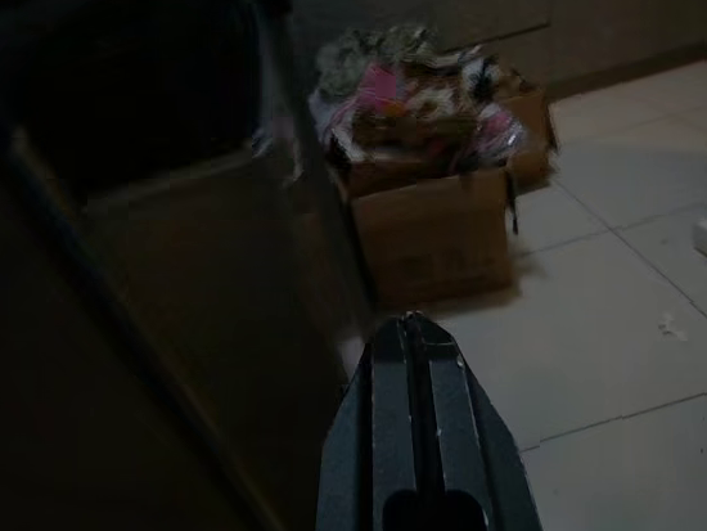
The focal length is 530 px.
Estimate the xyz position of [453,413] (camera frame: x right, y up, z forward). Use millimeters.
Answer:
(14, -21, 73)

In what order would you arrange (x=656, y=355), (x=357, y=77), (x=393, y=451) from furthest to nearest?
(x=357, y=77), (x=656, y=355), (x=393, y=451)

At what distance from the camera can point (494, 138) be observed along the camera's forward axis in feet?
3.224

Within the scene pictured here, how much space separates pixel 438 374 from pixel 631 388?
925 mm

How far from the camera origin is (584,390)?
2.869 feet

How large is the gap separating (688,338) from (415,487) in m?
1.030

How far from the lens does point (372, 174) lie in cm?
96.4

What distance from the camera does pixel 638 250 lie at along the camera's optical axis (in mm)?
1081

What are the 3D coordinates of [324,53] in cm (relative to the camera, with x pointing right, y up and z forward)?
(-7.1, 52.0, 130.5)

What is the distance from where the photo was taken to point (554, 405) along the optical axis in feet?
2.838

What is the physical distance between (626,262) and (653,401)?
1.098 ft

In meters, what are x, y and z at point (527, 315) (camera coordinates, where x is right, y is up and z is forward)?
(0.344, -0.099, 1.020)

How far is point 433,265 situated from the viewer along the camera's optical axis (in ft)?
3.300

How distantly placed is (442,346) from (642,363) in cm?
95.4

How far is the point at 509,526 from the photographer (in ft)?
0.209

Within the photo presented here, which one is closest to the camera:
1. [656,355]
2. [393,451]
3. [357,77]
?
[393,451]

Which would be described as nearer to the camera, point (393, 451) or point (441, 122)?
point (393, 451)

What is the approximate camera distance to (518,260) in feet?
3.735

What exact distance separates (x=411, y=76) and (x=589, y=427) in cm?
81.2

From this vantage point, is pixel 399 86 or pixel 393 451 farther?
pixel 399 86

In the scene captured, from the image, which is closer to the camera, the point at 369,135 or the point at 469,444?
the point at 469,444

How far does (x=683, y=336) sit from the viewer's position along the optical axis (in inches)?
35.75

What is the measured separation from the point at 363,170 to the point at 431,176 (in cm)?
13.1
